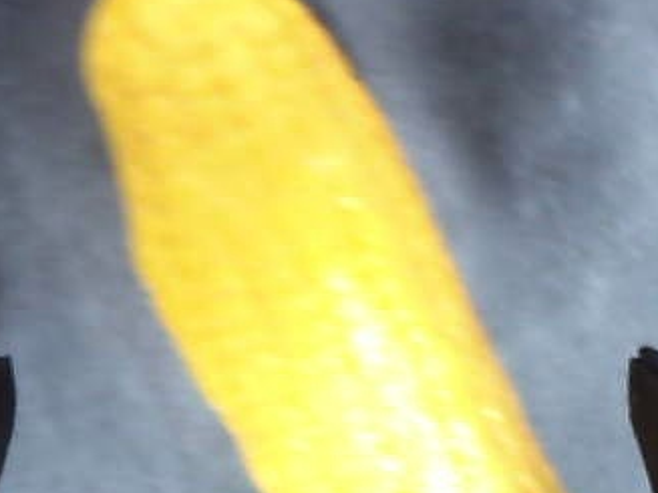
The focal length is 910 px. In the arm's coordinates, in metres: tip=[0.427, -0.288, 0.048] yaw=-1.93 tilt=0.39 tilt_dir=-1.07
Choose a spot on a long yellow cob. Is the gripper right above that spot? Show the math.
Long yellow cob: at (331, 359)
Going straight down, the gripper lands at: (324, 383)
Offset right in the picture ≈ -0.001 m
Offset up in the picture ≈ 0.006 m
Picture right, in the arm's axes = (cos(yaw), sin(yaw)) = (cos(-1.93), sin(-1.93)) = (-0.352, -0.936)
Picture up, in the arm's axes = (-sin(yaw), cos(yaw)) = (0.936, -0.352)
Move = offset right × picture right + offset up × picture up = -0.001 × (-0.352, -0.936) + 0.006 × (0.936, -0.352) = (0.006, -0.001) m
Goal = tip + move = (0.427, -0.288) + (0.006, -0.001) = (0.433, -0.289) m
Length of the move = √(0.006² + (-0.001)²) = 0.006 m
Lined up (within 0.02 m)? 0.006 < 0.02, so yes
